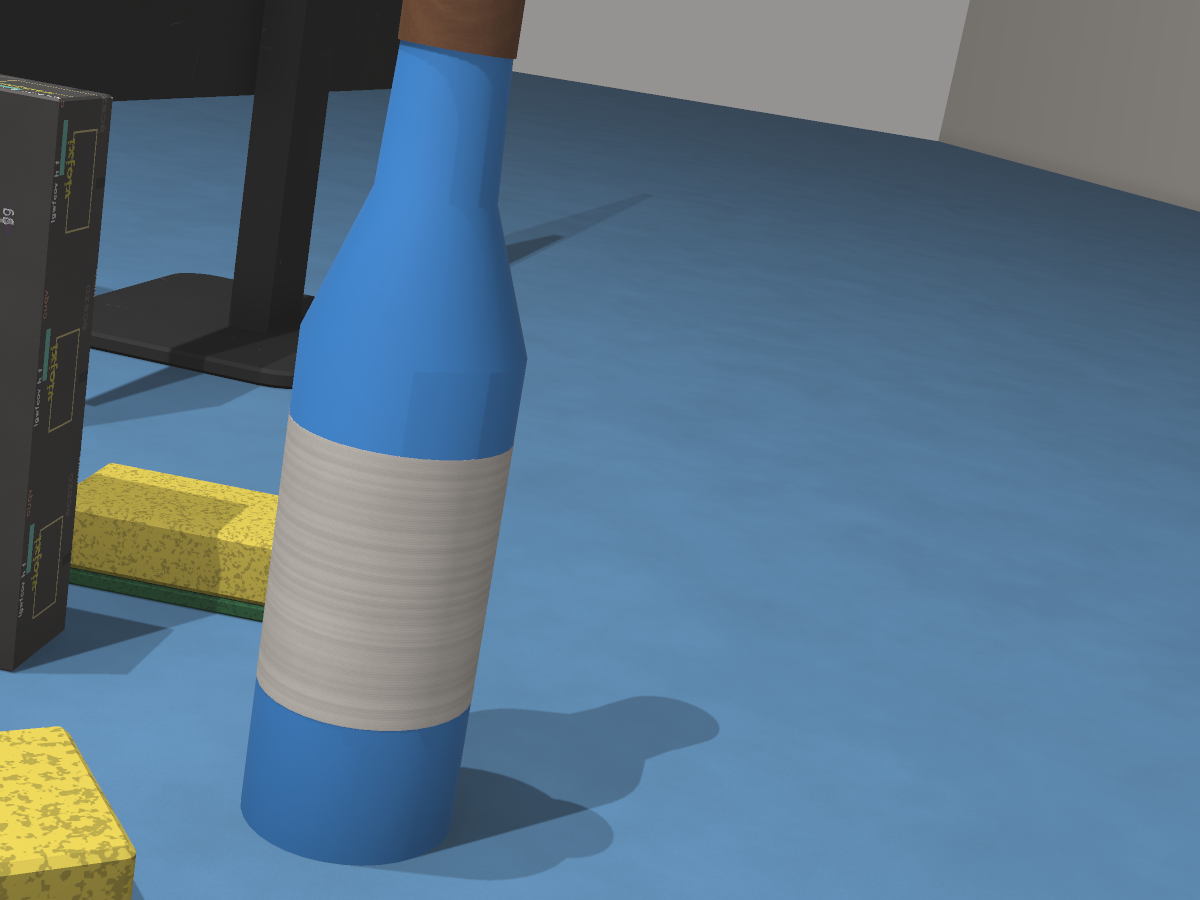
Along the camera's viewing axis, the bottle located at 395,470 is 15.8 in out.
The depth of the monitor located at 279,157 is 37.1 in.
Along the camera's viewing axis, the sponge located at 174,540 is 22.5 in out.
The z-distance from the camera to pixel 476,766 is 19.6 in.
